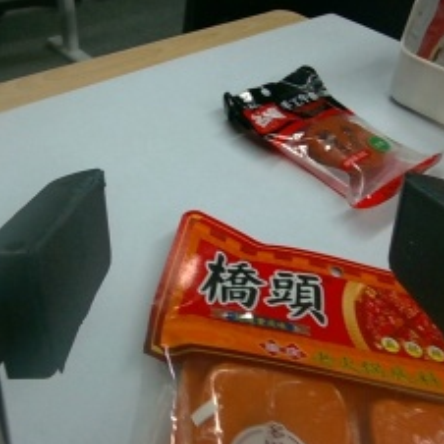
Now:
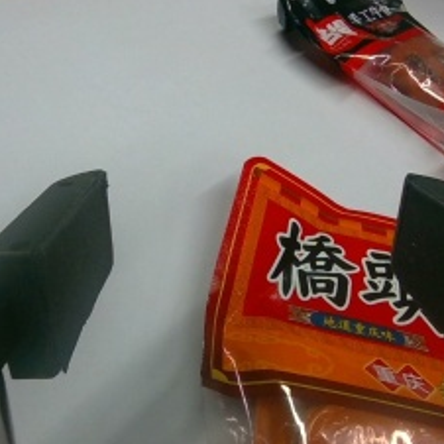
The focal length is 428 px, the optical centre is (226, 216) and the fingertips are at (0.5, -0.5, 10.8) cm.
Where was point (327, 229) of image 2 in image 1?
[246, 257]
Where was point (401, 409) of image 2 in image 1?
[276, 365]
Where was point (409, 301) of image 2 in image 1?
[302, 303]
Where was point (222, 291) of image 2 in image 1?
[163, 299]
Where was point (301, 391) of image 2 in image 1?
[209, 356]
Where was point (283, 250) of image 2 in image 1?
[211, 272]
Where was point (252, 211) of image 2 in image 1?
[187, 246]
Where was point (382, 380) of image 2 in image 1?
[268, 350]
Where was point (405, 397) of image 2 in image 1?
[282, 359]
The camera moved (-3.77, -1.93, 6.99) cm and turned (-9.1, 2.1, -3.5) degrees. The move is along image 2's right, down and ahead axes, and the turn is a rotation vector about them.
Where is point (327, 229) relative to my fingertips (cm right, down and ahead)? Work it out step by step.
Same point in image 1: (246, 257)
Lens distortion: small
With the camera's turn undone = (246, 257) rotated by (9.1, -2.1, 3.5) degrees = (230, 190)
Parallax in x = 230 - 327 = -97 px
Pixels from centre = 230 - 226 = 4 px
Depth = (focal length * move right - pixels from centre * move ahead) / parallax = (428 * (-3.77) - 4 * 6.99) / (-97) = (-1613.56 - 27.96) / (-97) = -1641.52 / (-97) = 16.9 cm
Right of the camera = (x - centre x) * depth / focal length = (327 - 226) * 16.9 / 428 = 4.0 cm
Down from the camera = (y - centre y) * depth / focal length = (229 - 216) * 16.9 / 428 = 0.5 cm
Offset = (right, down, depth) - fingertips = (4.0, 0.5, 16.9) - (0.5, -0.5, 10.8) = (3.5, 1.0, 6.1) cm
Would closing now pinch that exact spot? no
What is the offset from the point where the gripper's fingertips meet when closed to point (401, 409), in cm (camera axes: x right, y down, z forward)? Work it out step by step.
Same point in image 1: (276, 365)
Lens distortion: small
With the camera's turn undone = (276, 365) rotated by (9.1, -2.1, 3.5) degrees = (252, 294)
Parallax in x = 252 - 401 = -149 px
Pixels from centre = 252 - 226 = 26 px
Depth = (focal length * move right - pixels from centre * move ahead) / parallax = (428 * (-3.77) - 26 * 6.99) / (-149) = (-1613.56 - 181.74) / (-149) = -1795.3 / (-149) = 12.0 cm
Right of the camera = (x - centre x) * depth / focal length = (401 - 226) * 12.0 / 428 = 4.9 cm
Down from the camera = (y - centre y) * depth / focal length = (409 - 216) * 12.0 / 428 = 5.4 cm
Offset = (right, down, depth) - fingertips = (4.9, 5.4, 12.0) - (0.5, -0.5, 10.8) = (4.4, 5.9, 1.2) cm
Would closing now pinch that exact spot? no
